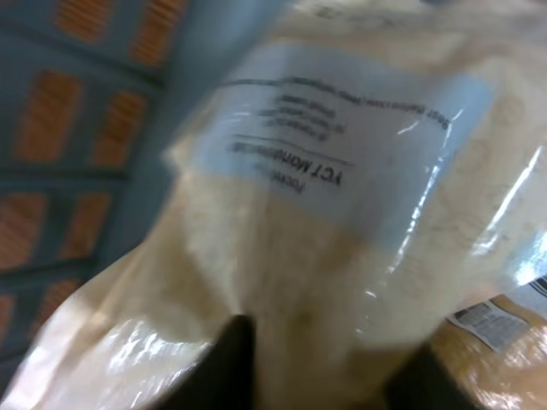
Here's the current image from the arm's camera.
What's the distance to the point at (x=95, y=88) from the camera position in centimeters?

11.5

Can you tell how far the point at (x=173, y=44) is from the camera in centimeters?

12.7

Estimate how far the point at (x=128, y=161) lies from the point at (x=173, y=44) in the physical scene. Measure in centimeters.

4.4

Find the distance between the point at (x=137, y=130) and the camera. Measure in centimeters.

13.5

